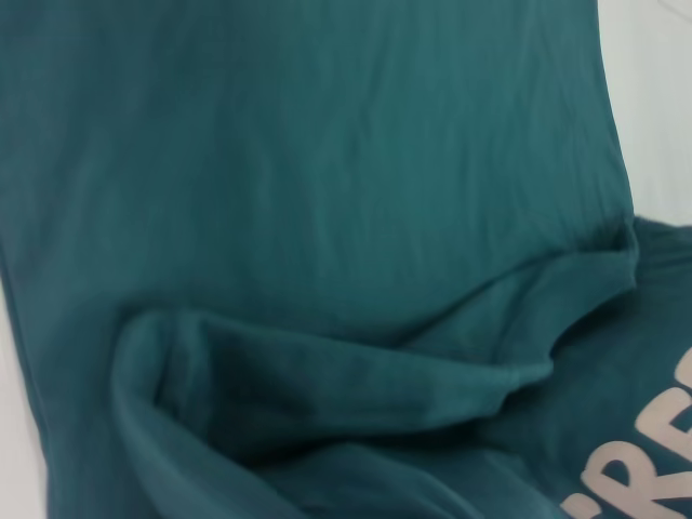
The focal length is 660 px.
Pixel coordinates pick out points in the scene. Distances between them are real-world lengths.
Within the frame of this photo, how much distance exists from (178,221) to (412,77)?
185 millimetres

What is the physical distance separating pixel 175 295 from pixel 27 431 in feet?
0.237

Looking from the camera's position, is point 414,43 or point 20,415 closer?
point 20,415

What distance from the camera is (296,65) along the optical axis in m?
0.326

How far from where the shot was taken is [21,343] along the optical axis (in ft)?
0.737

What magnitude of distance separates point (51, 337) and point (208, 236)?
0.076 metres

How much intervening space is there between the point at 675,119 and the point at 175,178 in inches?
24.58

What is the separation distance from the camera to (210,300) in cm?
27.5

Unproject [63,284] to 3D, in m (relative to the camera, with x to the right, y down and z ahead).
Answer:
(-0.097, 0.007, 0.235)

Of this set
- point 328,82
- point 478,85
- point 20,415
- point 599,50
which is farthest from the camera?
point 599,50

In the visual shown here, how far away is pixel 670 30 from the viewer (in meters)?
0.745

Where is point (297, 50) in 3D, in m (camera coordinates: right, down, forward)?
(-0.020, -0.106, 0.328)

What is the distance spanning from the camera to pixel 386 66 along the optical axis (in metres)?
0.374

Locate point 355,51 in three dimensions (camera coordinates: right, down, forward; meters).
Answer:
(0.009, -0.115, 0.357)

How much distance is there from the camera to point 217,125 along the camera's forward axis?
0.955 feet

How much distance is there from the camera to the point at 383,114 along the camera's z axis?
367mm

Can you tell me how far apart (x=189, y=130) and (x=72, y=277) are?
3.23 inches

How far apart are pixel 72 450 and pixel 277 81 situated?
18.5 centimetres

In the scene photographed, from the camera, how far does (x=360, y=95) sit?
0.356 metres

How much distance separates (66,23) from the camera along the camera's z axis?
0.249m

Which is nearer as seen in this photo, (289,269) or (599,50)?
(289,269)

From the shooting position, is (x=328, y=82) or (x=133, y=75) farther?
(x=328, y=82)

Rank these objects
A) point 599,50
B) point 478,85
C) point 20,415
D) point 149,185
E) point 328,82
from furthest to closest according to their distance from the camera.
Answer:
point 599,50
point 478,85
point 328,82
point 149,185
point 20,415
